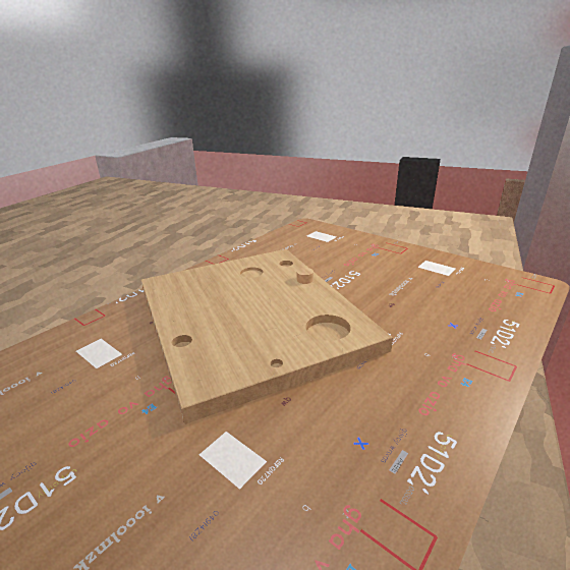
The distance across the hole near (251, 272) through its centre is 1 inch.
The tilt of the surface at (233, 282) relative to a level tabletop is 0°.
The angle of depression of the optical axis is 29°.
